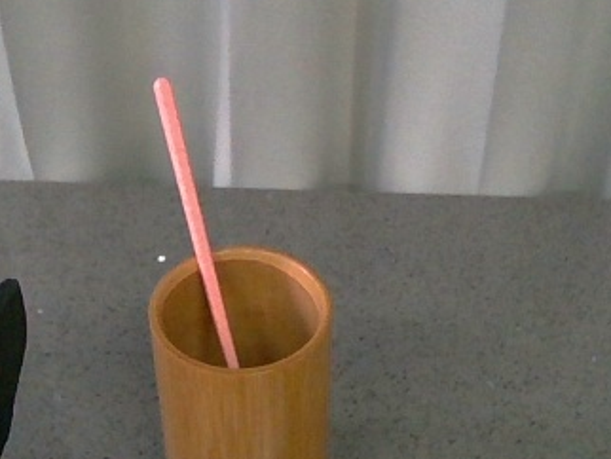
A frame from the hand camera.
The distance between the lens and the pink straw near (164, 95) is 36 cm.
